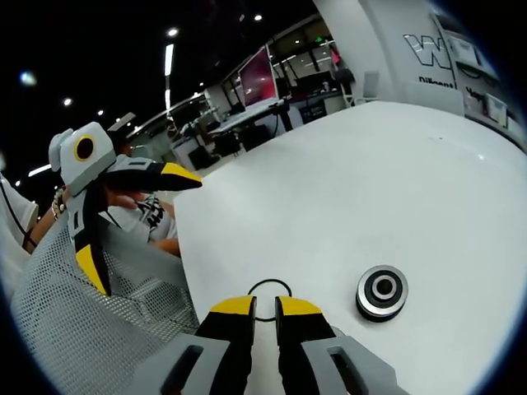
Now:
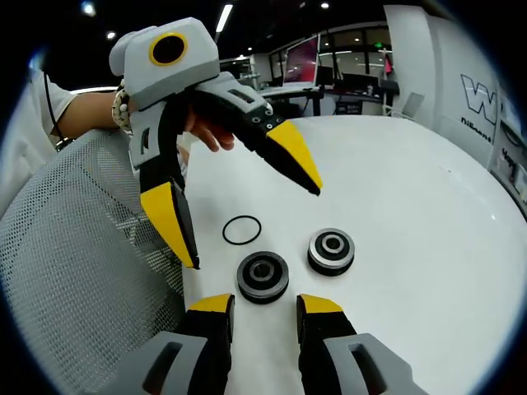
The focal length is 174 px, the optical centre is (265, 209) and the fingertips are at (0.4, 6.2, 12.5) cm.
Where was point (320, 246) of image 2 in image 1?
[370, 293]
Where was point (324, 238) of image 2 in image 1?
[374, 281]
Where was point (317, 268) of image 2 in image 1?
[372, 318]
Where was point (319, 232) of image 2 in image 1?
[367, 274]
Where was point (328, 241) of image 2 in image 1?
[379, 285]
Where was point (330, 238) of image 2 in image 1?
[381, 280]
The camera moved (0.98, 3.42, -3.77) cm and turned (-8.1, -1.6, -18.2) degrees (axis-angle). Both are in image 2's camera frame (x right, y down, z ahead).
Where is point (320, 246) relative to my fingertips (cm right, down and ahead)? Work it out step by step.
Match in image 1: (370, 293)
Lens distortion: too large to triangulate
Depth by eye ≈ 14.1 cm
Right of the camera ≈ 4.7 cm
Down from the camera ≈ 3.1 cm
Offset = (right, down, depth) − fingertips = (4.7, 3.1, 14.1) − (0.4, 6.2, 12.5) = (4.3, -3.1, 1.6) cm
If I closed now, would that point be between the fingertips? no
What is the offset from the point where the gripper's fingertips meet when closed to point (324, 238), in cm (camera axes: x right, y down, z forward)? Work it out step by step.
Match in image 1: (374, 281)
Lens distortion: too large to triangulate
Depth by eye ≈ 14.4 cm
Right of the camera ≈ 5.1 cm
Down from the camera ≈ 2.5 cm
Offset = (right, down, depth) − fingertips = (5.1, 2.5, 14.4) − (0.4, 6.2, 12.5) = (4.7, -3.7, 1.9) cm
If I closed now, would that point be between the fingertips? no
